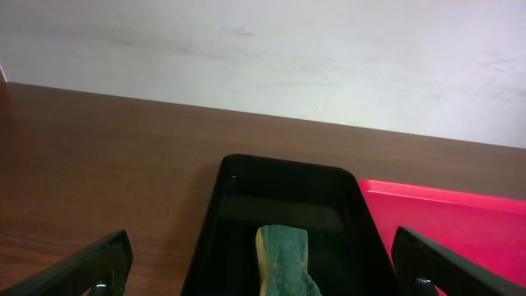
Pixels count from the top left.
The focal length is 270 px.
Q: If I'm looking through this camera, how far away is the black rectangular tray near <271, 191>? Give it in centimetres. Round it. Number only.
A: 38
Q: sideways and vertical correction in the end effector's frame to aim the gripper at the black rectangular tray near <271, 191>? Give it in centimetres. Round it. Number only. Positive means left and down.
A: -1, 15
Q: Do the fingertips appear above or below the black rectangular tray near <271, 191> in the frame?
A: below
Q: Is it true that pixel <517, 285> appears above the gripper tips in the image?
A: no
